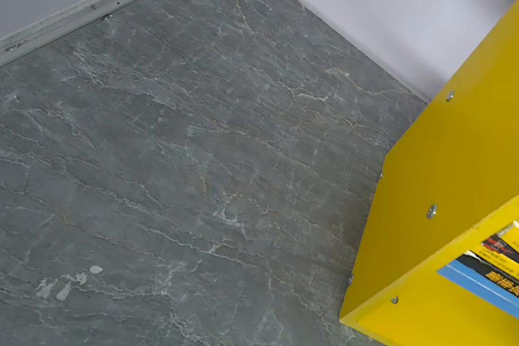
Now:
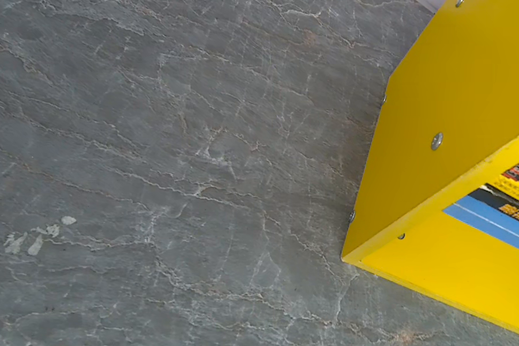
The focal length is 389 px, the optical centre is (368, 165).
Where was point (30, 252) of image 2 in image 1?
[59, 297]
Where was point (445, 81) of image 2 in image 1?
[438, 162]
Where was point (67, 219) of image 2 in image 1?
[94, 268]
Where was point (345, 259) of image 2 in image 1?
[343, 320]
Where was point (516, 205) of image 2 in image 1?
[500, 272]
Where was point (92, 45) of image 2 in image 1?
[131, 115]
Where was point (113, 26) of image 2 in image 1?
[150, 100]
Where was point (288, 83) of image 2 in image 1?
[297, 156]
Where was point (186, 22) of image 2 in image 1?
[212, 100]
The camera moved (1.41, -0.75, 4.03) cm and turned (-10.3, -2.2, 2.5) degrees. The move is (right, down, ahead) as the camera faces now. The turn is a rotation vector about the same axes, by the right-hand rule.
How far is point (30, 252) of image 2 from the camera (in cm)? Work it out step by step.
In image 1: (59, 297)
Lens distortion: small, but non-square pixels can throw off triangulation
Depth by eye ≈ 24.2 cm
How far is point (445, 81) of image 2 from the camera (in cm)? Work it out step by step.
In image 1: (438, 162)
Lens distortion: small, but non-square pixels can throw off triangulation
Depth by eye ≈ 25.7 cm
